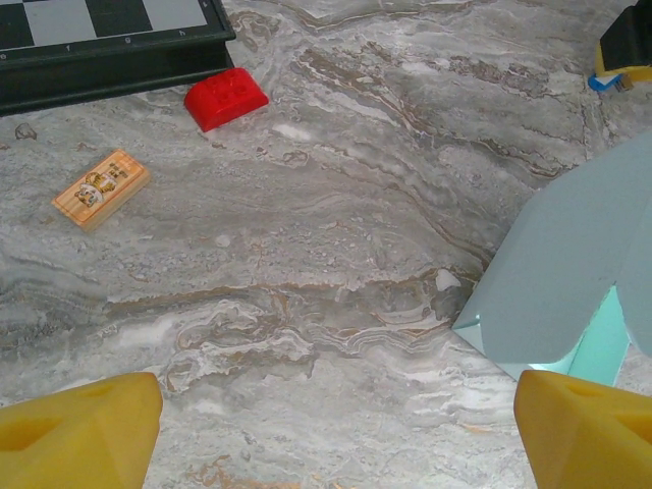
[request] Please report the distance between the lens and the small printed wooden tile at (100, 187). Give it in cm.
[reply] Approximately 28 cm.
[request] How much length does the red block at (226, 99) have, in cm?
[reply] Approximately 6 cm.
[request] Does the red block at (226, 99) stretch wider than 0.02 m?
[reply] Yes.
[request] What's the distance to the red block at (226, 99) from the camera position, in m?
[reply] Approximately 0.32 m.
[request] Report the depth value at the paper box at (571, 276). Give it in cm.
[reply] Approximately 22 cm.
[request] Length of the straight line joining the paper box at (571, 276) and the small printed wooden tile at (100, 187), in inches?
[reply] Approximately 12 in.
